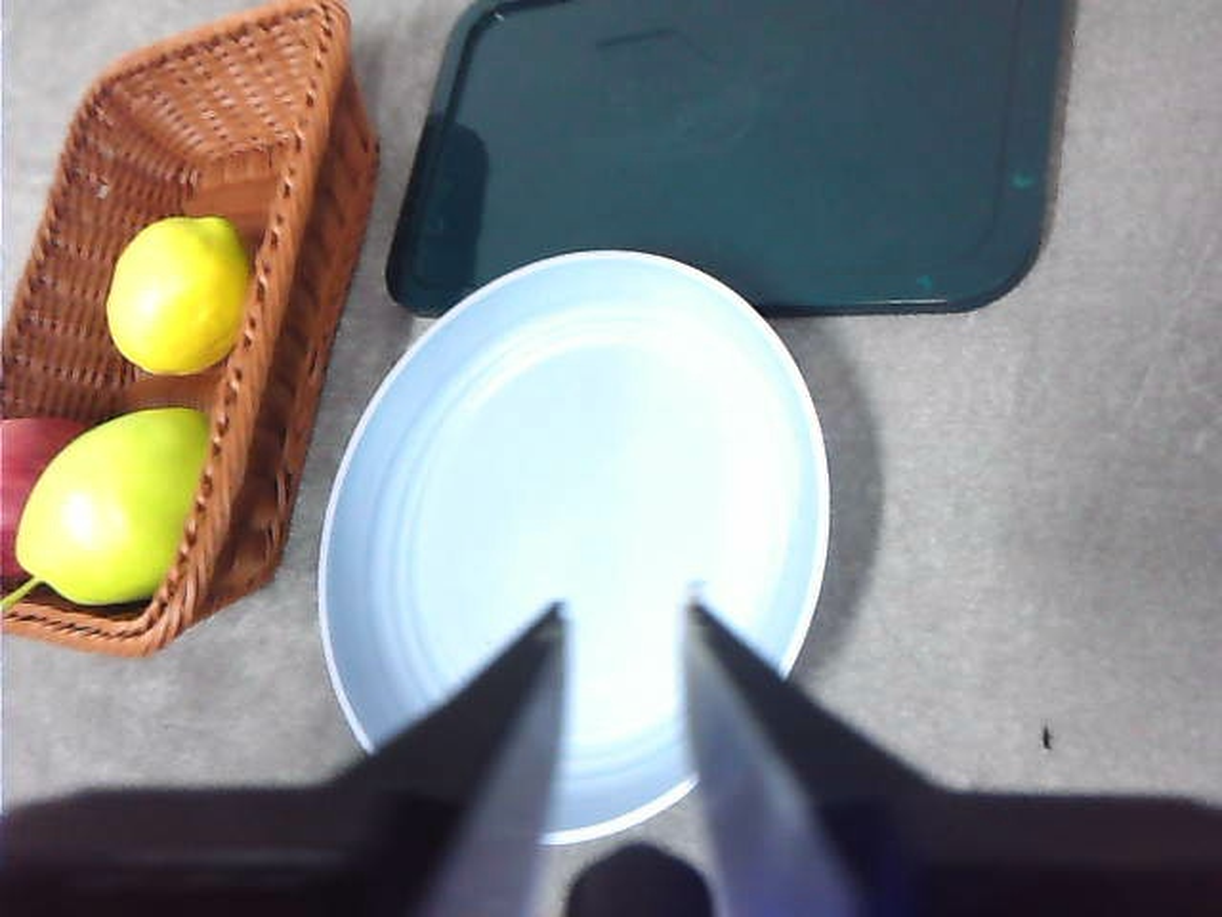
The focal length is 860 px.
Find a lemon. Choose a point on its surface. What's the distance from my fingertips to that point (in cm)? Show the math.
Where the fingertips would meet: pixel (633, 662), depth ≈ 12.3 cm
Lemon: pixel (178, 293), depth ≈ 37.2 cm
Forward = object depth − fingertip depth = 37.2 − 12.3 = 24.9 cm
Right of the fingertips ≈ -19.3 cm
Down from the fingertips ≈ -10.0 cm
Distance = √(forward² + right² + down²) = √(24.9² + (-19.3)² + (-10.0)²) = 33.1 cm
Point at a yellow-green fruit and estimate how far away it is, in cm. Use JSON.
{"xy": [111, 505], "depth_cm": 32.4}
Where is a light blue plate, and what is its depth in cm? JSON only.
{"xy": [573, 497], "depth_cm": 31.7}
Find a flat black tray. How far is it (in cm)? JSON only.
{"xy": [766, 132], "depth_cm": 31.9}
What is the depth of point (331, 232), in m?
0.375
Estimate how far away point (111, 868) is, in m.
0.053
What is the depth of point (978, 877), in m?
0.053
